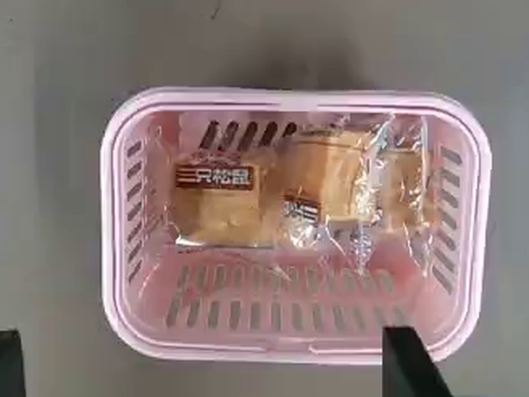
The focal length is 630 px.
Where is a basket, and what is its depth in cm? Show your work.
Pixel: (289, 330)
Edges: (101, 221), (484, 232)
Apparent size = √((484 - 101)² + (232 - 221)²) = 383 px
Real size ≈ 27.7 cm
Depth = focal length × real size / apparent size = 630 × 27.7 / 383 = 45.6 cm
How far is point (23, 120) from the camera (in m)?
0.599
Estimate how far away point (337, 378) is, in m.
0.621
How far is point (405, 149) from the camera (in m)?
0.487
